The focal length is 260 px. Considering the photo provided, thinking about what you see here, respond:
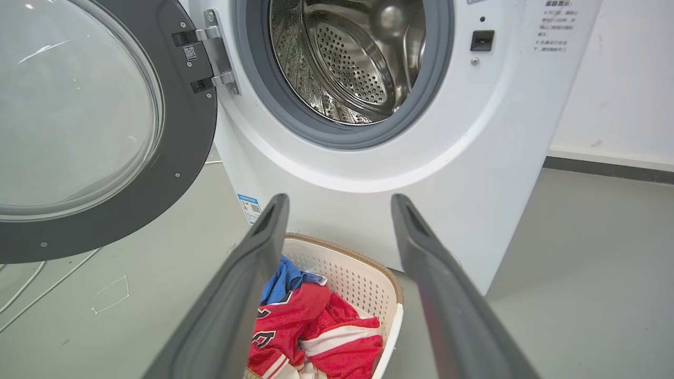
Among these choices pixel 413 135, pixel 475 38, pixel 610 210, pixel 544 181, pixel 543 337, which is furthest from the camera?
pixel 544 181

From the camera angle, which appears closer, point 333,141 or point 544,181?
point 333,141

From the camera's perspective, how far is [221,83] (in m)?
0.478

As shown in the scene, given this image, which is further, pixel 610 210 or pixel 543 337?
pixel 610 210

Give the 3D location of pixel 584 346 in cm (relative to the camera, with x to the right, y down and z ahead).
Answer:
(45.8, 29.2, 44.5)

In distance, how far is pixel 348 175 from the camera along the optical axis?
0.500 metres

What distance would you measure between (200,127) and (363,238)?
1.284 ft

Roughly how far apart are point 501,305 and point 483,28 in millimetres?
520

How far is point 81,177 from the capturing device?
0.400 meters

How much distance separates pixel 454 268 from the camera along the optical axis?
2.91 inches

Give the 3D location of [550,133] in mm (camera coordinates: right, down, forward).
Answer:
(258, -64, 302)

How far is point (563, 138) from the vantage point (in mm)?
802

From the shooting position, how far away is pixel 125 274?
710mm

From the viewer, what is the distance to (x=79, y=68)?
34.7 centimetres

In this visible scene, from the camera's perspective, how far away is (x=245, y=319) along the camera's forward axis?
0.070 metres

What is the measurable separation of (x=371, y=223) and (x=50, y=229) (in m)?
0.524

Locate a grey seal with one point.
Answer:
(337, 137)

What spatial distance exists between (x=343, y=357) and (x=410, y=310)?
0.183 metres
